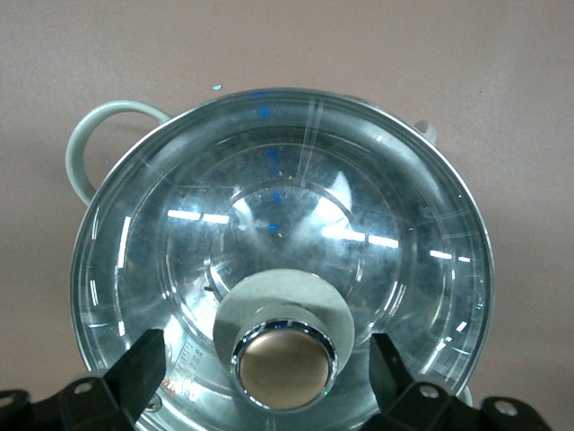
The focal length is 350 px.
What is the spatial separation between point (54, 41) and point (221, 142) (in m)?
0.218

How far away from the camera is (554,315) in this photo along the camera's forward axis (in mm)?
352

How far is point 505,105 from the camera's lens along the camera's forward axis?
12.38 inches

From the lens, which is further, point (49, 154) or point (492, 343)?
point (492, 343)

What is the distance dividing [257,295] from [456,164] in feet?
0.824

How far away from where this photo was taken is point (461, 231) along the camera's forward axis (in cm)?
20.1

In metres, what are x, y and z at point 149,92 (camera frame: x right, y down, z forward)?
(-0.124, -0.113, 0.306)

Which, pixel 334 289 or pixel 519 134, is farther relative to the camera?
pixel 519 134

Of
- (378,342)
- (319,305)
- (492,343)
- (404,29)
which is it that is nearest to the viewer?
(378,342)

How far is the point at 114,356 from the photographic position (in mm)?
207

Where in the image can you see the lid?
(269, 180)

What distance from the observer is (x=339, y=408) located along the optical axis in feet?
0.748

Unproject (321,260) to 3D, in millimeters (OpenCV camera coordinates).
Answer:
(26, 34, 282)

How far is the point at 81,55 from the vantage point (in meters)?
0.299

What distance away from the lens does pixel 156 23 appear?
29.6cm

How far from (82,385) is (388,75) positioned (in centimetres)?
30.9

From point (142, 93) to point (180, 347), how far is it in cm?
21.7

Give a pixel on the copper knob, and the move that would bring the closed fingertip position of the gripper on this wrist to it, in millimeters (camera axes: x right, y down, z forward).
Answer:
[285, 366], offset (9, -2, -23)

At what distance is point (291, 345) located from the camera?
140 mm
